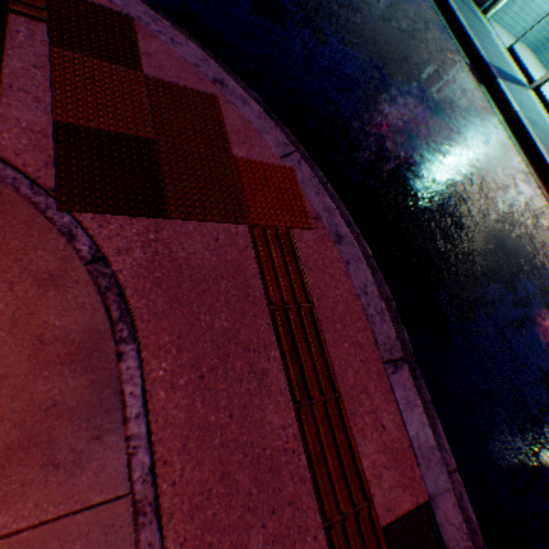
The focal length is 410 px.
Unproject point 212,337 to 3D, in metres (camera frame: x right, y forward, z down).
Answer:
(-0.29, 1.94, 0.29)

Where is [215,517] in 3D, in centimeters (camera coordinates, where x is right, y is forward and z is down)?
(-23, 165, 92)

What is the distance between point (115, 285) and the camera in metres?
1.79

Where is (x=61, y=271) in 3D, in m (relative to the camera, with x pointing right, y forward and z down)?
(-0.87, 1.69, -0.02)

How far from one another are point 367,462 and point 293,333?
29.1 inches

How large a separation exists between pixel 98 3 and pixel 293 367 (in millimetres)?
2466

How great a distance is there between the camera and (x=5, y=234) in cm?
162

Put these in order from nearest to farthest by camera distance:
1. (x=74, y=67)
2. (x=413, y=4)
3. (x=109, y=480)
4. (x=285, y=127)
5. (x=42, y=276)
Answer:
1. (x=109, y=480)
2. (x=42, y=276)
3. (x=74, y=67)
4. (x=285, y=127)
5. (x=413, y=4)

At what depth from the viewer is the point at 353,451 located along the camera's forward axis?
6.95 ft

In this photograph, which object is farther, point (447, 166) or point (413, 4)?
point (413, 4)

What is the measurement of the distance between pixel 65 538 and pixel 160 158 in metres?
1.67

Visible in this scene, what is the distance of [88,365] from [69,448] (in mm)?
285

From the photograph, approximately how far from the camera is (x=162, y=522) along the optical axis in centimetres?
155

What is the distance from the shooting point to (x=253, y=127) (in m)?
2.75

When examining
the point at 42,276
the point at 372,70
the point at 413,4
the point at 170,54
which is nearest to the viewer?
the point at 42,276

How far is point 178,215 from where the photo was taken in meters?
2.10

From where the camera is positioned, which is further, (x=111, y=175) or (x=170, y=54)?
(x=170, y=54)

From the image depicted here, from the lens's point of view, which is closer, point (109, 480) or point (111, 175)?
point (109, 480)

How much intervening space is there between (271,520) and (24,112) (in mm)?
2102

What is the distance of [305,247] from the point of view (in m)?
2.55

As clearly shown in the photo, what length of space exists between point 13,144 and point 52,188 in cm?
25

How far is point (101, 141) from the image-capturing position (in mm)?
2021

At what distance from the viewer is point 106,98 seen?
2.14 metres
